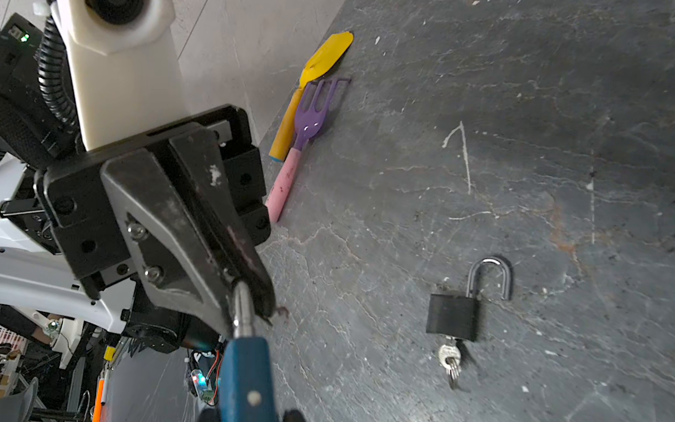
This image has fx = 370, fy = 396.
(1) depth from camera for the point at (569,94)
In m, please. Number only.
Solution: 0.312
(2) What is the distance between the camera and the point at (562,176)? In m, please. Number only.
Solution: 0.294
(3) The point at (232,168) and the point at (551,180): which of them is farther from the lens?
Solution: point at (551,180)
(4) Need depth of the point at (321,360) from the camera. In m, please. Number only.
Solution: 0.378
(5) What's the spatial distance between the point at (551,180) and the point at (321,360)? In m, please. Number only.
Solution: 0.240
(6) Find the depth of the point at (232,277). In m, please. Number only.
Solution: 0.117
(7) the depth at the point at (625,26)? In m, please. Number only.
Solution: 0.304
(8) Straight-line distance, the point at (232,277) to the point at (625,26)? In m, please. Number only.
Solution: 0.320
